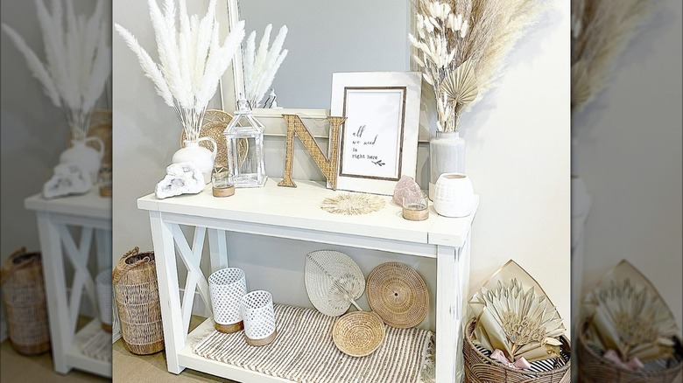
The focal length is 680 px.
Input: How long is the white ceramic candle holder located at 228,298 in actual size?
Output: 0.3 m
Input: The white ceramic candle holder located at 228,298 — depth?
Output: 2.9 m
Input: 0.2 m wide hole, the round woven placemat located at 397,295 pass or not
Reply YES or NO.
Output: NO
